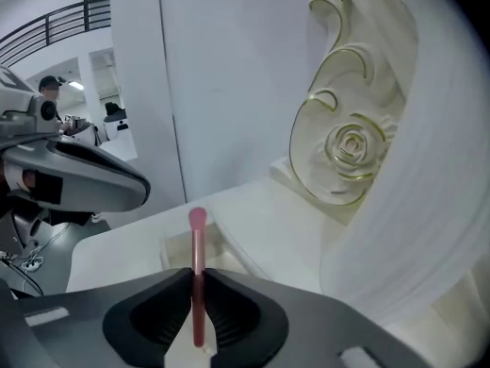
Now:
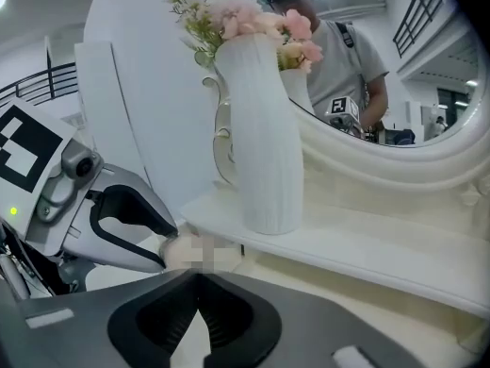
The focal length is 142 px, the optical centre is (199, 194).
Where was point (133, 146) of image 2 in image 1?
[165, 92]
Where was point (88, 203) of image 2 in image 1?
moved
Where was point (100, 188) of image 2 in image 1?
moved
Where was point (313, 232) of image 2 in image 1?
out of view
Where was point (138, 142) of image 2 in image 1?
[173, 88]
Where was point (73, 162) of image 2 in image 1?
moved
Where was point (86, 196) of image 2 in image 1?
moved
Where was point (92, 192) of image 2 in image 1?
moved
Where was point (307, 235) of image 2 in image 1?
out of view
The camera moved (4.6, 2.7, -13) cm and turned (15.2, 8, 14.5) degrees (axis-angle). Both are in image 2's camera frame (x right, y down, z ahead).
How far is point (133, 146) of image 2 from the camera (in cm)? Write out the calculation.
Same point in image 1: (165, 92)
Lens distortion: too large to triangulate
Depth ≈ 81.2 cm
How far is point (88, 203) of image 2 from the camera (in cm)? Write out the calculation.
Same point in image 1: it moved, so can't triangulate
Depth ≈ 11.0 cm
